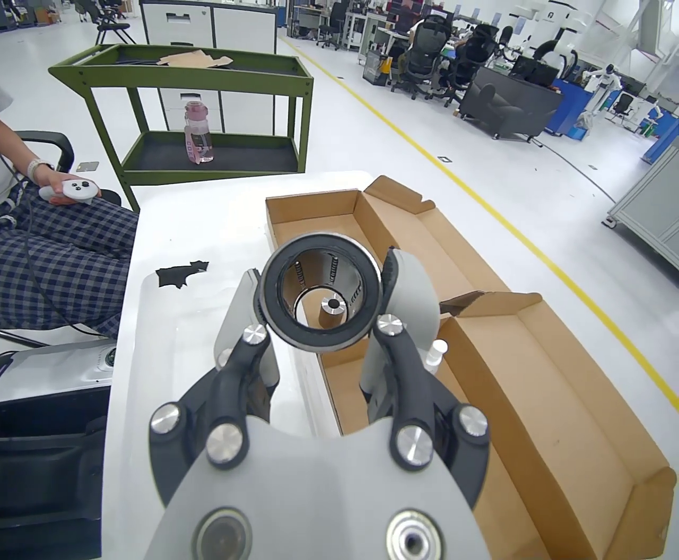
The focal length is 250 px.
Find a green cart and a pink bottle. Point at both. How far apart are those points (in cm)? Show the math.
Green cart: pixel (156, 160), depth ~ 99.3 cm
Pink bottle: pixel (199, 140), depth ~ 99.8 cm
Offset in the image plane ~ 18.6 cm
Depth offset = 99.8 - 99.3 = 0.5 cm
Total distance = sqrt(offset in the image plane**2 + depth offset**2) = sqrt(18.6**2 + 0.5**2) = 18.6 cm
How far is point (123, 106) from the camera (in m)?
2.26
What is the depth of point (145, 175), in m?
0.86
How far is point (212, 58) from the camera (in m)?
0.92
